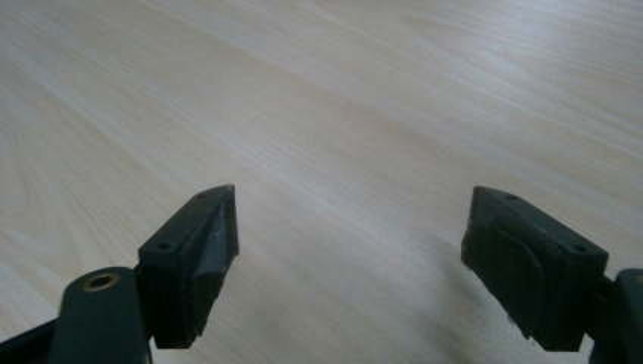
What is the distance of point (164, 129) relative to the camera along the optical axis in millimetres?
165

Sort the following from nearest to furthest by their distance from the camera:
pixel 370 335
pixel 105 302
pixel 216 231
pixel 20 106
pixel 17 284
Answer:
pixel 105 302 < pixel 216 231 < pixel 370 335 < pixel 17 284 < pixel 20 106

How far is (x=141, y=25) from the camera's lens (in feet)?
0.681

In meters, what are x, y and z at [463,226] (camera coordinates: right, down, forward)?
(0.054, 0.017, 0.124)

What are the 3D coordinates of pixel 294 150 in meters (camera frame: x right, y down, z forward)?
(-0.012, -0.014, 0.149)

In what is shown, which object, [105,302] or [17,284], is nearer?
[105,302]

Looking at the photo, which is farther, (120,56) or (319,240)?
(120,56)

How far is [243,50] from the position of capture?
0.184m

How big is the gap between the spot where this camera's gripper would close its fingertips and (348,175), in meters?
0.029

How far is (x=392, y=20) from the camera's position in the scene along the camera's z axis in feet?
0.590

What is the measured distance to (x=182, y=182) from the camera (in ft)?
0.489

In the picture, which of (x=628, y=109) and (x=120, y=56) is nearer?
(x=628, y=109)

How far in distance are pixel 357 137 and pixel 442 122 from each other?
38 mm

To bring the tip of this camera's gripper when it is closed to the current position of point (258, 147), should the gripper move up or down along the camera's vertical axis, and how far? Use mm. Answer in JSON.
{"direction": "up", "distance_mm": 22}

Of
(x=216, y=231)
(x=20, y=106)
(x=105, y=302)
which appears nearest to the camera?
(x=105, y=302)

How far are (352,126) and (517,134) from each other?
70 millimetres

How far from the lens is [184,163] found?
15.4 cm

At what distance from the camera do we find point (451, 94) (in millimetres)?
152

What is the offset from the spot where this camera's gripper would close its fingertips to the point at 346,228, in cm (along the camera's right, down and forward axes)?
(0.1, 1.2, 1.7)

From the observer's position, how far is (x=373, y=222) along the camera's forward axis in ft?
0.423

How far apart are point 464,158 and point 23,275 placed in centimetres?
19.1

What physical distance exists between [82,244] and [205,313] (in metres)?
0.103

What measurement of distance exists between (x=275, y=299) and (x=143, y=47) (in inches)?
6.74

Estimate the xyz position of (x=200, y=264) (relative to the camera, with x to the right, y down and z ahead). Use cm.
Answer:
(-2.6, 1.8, 7.1)

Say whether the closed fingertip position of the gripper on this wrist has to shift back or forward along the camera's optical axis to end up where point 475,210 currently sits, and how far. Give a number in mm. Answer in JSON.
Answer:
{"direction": "back", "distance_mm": 25}

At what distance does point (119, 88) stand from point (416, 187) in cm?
16.9

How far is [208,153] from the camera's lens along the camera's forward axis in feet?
0.508
